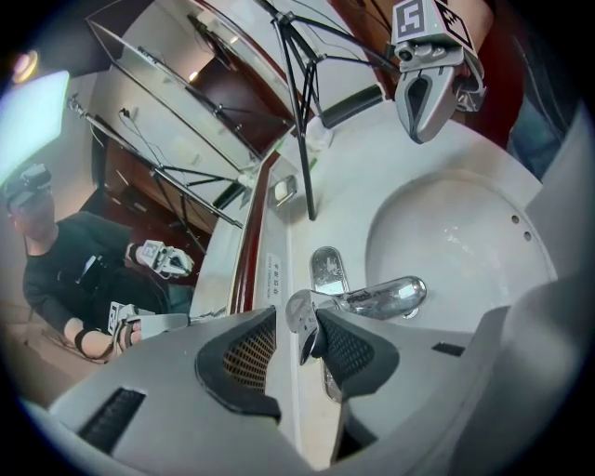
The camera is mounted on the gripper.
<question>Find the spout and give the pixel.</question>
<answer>(x=390, y=297)</answer>
